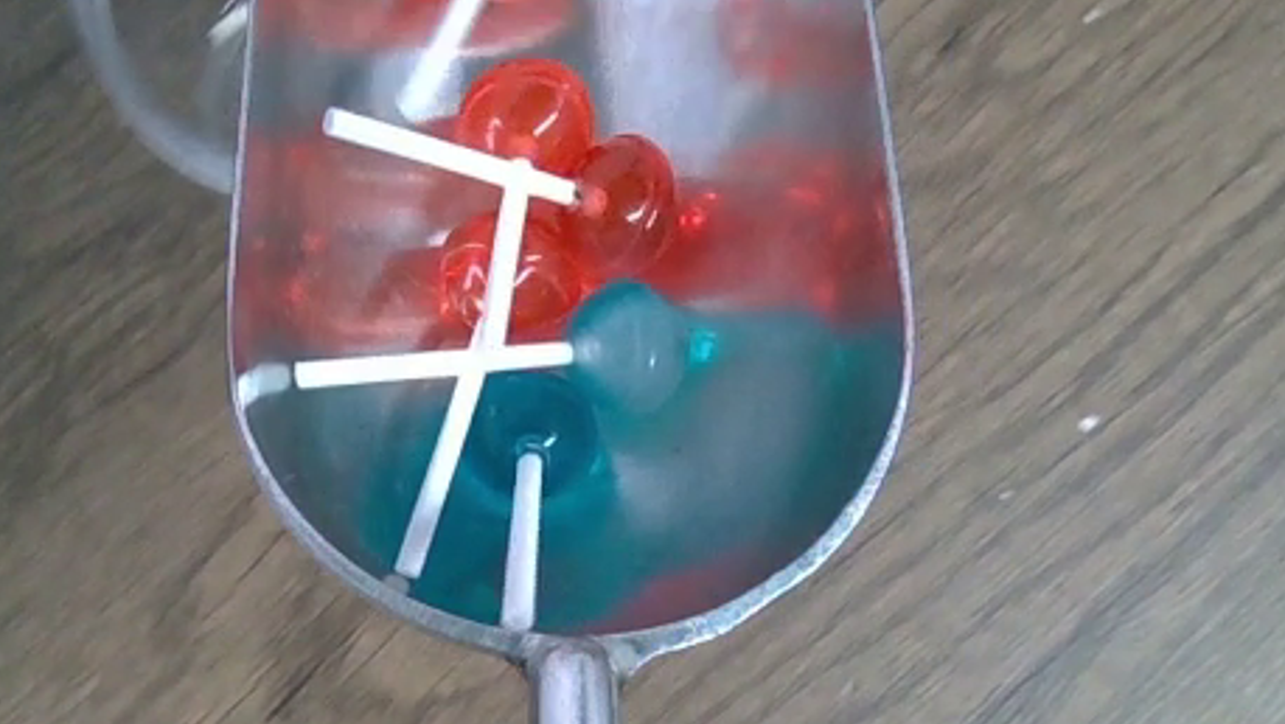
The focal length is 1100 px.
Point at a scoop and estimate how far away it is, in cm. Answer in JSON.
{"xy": [570, 332], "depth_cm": 10.6}
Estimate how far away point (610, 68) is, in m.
0.113
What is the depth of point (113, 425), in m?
0.237
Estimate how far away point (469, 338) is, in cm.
10.5
